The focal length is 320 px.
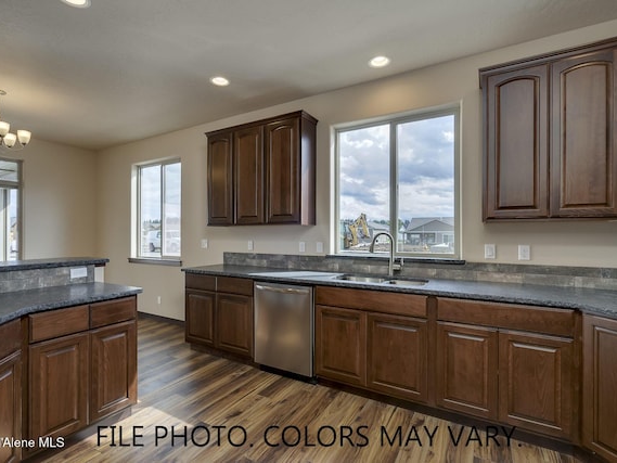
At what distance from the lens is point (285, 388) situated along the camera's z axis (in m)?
2.70

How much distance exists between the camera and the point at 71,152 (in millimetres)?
5306

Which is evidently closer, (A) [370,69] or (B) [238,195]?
(A) [370,69]

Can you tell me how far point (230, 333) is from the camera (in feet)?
10.5

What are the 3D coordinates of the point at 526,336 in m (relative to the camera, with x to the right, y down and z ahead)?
(1.31, 0.63, 1.97)

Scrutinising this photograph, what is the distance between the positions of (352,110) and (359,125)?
0.16 metres

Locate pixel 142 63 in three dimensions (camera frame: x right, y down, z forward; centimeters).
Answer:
(-142, -143, 270)

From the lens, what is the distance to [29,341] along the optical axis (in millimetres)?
1688

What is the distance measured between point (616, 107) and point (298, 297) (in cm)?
247

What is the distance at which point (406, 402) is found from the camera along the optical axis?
7.98 ft

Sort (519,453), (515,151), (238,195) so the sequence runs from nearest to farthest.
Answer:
(519,453), (515,151), (238,195)

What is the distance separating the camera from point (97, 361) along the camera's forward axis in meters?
1.98

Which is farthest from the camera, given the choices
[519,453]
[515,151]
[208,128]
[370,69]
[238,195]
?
[208,128]

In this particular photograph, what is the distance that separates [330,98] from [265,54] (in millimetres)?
930

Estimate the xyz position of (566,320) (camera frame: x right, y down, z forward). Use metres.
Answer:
(1.48, 0.51, 1.89)

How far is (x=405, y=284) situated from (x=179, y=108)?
318cm

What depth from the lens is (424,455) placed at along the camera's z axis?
190 centimetres

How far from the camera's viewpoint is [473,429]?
217cm

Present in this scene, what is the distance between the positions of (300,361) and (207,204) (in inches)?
88.7

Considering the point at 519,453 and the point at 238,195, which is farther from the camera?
the point at 238,195

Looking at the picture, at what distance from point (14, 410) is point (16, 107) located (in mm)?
3612

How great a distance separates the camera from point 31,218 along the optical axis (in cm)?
480
